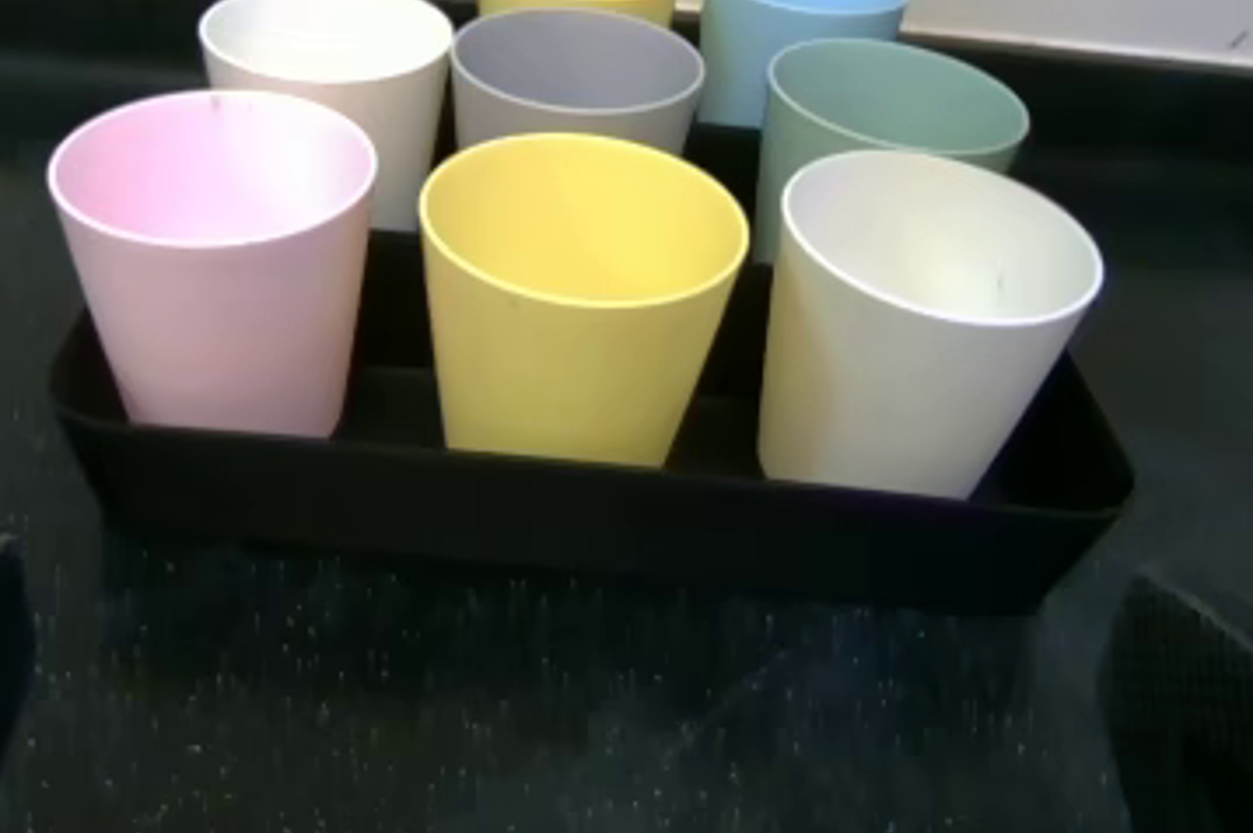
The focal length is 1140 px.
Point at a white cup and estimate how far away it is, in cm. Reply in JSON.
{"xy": [939, 264], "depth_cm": 29.6}
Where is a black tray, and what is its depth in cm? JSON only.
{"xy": [365, 491], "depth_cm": 26.6}
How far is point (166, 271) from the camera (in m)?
0.241
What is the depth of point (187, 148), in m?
0.292
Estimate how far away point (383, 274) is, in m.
0.332
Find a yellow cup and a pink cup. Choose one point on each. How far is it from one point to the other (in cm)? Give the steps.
Yellow cup: pixel (582, 229), depth ~ 29.3 cm
Pink cup: pixel (208, 180), depth ~ 29.7 cm
Gap across the image ~ 9.8 cm
Depth gap = 29.7 - 29.3 = 0.4 cm
Total distance = sqrt(gap across the image**2 + depth gap**2) = sqrt(9.8**2 + 0.4**2) = 9.8 cm
